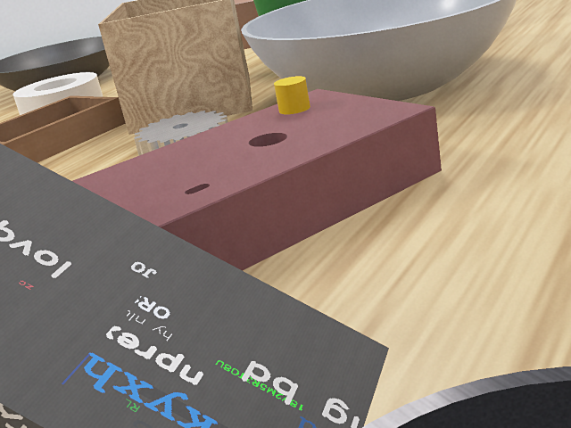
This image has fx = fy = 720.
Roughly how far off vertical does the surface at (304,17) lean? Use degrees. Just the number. 23
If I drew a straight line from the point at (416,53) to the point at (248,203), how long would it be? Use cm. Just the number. 15.7
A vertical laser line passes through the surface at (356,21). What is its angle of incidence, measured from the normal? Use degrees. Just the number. 57
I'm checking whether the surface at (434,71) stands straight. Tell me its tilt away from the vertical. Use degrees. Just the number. 44
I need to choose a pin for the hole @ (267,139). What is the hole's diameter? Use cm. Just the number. 1.6
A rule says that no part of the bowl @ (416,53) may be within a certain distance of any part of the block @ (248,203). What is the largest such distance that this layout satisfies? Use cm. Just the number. 2.4
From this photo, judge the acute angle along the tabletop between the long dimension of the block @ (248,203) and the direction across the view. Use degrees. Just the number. 37
